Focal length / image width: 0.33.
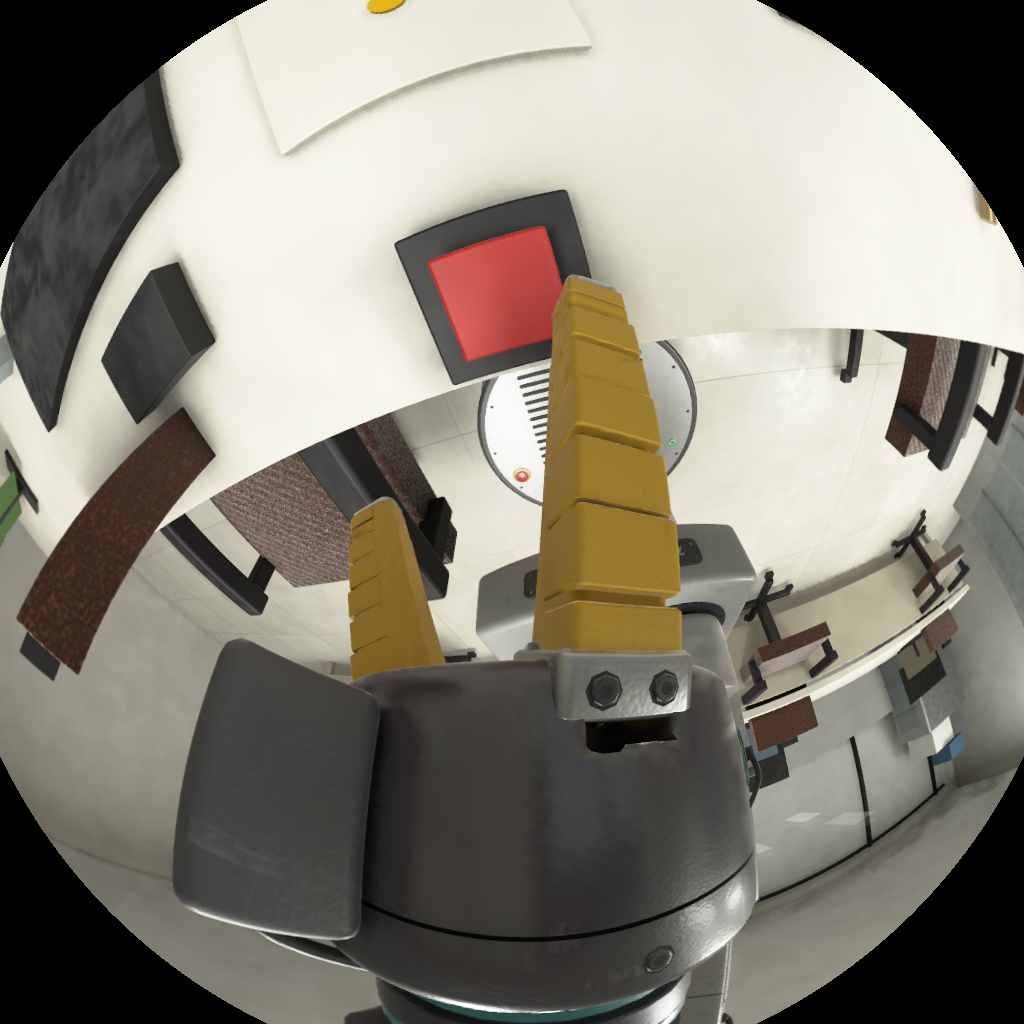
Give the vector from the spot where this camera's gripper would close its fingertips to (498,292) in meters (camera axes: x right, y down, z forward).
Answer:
(-0.011, -0.073, -0.020)

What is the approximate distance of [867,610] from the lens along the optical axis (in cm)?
142.6

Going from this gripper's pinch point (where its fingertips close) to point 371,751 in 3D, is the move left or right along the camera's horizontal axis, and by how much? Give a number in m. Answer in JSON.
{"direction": "left", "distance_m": 0.022}

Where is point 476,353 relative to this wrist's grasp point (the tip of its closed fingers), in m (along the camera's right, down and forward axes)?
(-0.021, -0.053, -0.001)

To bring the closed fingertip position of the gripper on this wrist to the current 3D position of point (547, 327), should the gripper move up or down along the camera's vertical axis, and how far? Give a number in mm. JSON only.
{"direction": "up", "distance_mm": 62}

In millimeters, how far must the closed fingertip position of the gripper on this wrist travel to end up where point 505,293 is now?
76

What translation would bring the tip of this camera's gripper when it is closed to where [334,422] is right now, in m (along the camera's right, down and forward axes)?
(-0.134, -0.048, 0.079)

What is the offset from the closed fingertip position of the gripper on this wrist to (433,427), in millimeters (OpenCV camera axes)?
(-263, -260, 938)

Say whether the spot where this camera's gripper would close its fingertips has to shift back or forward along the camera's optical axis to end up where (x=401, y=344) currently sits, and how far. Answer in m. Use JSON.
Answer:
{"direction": "forward", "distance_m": 0.044}

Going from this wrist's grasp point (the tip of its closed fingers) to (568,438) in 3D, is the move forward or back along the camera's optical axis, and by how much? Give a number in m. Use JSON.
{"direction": "back", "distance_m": 0.084}

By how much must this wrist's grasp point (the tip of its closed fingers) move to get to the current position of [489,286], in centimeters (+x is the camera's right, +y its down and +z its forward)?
(-1.5, -7.5, -2.2)

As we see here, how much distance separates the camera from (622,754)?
30 millimetres

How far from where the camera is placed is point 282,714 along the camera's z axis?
0.088 feet

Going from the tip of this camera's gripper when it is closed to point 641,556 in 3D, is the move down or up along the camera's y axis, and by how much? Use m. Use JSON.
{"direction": "down", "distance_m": 0.023}

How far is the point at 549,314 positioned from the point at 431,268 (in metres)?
0.053

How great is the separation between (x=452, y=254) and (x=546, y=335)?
2.10 inches

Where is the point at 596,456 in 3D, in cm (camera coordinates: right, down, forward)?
(1.3, -0.8, 5.0)

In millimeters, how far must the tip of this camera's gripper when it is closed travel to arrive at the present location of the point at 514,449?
723

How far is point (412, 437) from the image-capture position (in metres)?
1.103

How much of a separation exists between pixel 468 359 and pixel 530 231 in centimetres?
6.3
